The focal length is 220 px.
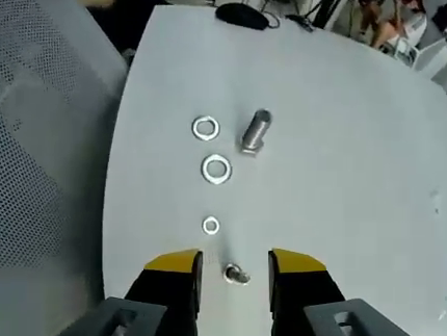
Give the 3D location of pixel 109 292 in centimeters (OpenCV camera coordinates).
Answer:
(-12.3, 13.8, 18.8)

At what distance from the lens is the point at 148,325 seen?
0.053 metres

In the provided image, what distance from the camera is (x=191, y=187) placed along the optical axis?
0.813ft

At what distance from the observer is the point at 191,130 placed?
27.4 centimetres

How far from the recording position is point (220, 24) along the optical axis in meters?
0.375

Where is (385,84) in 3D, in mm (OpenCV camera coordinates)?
(412, -205, 413)

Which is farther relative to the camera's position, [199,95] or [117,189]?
[199,95]

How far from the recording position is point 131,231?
218mm

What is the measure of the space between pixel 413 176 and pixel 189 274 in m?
0.454

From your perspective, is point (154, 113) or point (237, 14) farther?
point (237, 14)

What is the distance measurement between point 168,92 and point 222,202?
168 mm

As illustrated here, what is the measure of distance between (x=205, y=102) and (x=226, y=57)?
110 millimetres

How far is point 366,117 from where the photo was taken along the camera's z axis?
0.345 meters

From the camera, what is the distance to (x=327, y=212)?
26.1 centimetres

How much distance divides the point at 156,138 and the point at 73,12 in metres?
0.211

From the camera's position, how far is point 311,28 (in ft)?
1.380
